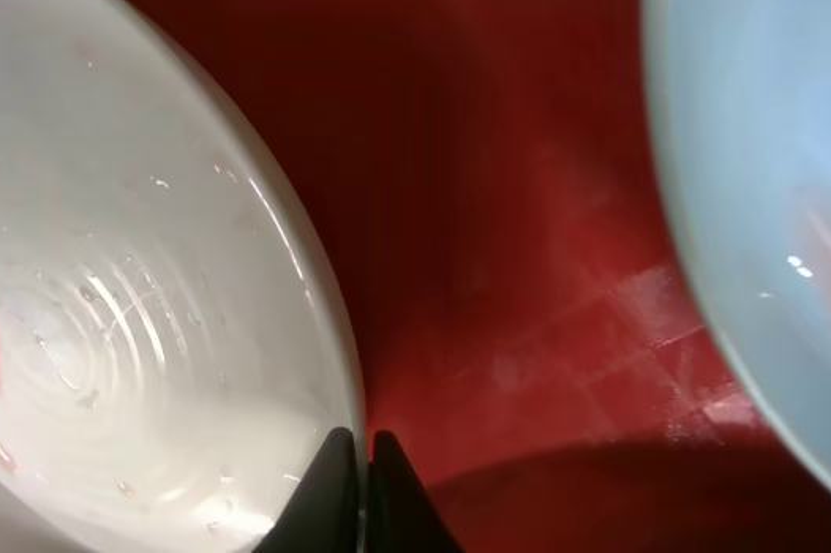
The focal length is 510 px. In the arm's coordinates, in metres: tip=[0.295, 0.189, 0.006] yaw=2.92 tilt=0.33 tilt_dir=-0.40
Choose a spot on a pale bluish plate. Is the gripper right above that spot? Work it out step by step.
Pale bluish plate: pixel (767, 221)
Where the gripper would land: (377, 419)
Error right in the picture ≈ 0.055 m
Error up in the picture ≈ 0.047 m
Picture right, in the arm's axes = (cos(yaw), sin(yaw)) = (cos(2.92), sin(2.92)) = (-0.976, 0.220)
Picture up, in the arm's axes = (-sin(yaw), cos(yaw)) = (-0.220, -0.976)
Move = error right × picture right + error up × picture up = 0.055 × (-0.976, 0.220) + 0.047 × (-0.220, -0.976) = (-0.064, -0.034) m
Goal = tip + move = (0.295, 0.189) + (-0.064, -0.034) = (0.231, 0.155) m
Length of the move = √((-0.064)² + (-0.034)²) = 0.072 m
Lined up (within 0.02 m)? 0.072 ≥ 0.02, so no
